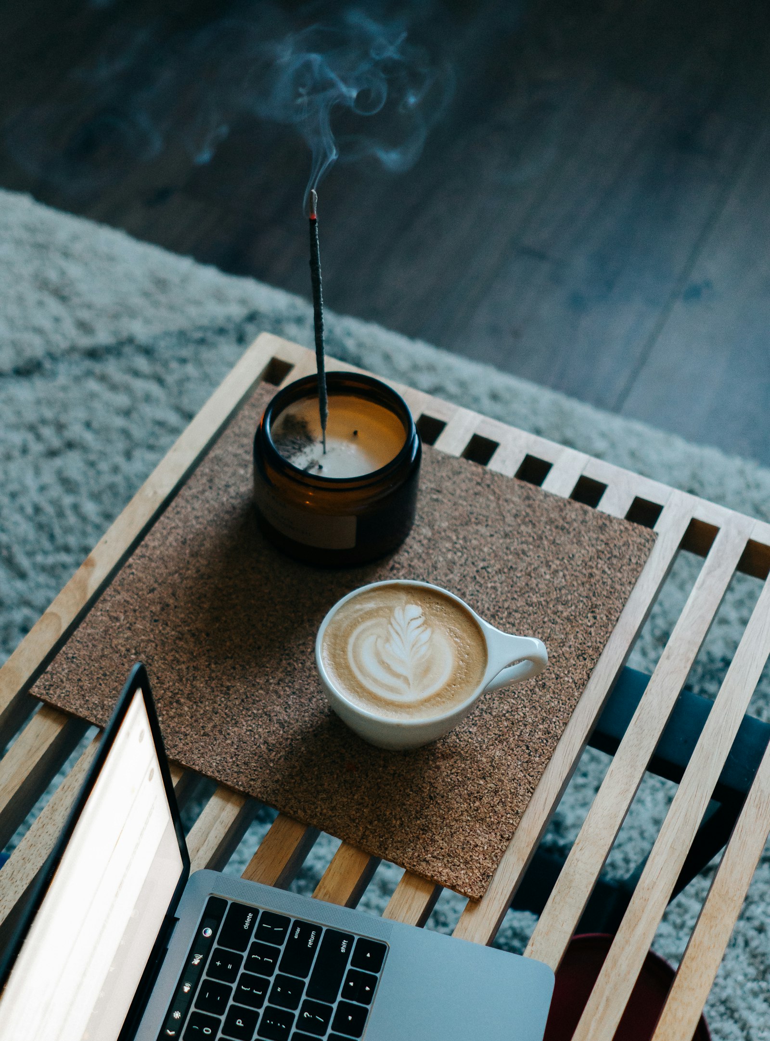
[request] Could you estimate how far the shift key seen at column 330, row 966 is from the camera?
[reply] 766 mm
[request] Please tell me the depth of the wooden table slat seen at column 576, row 730 as seen from the camera.
[reply] 861 mm
[request] Quick one: depth of the white ceramic cup?
[reply] 793 mm
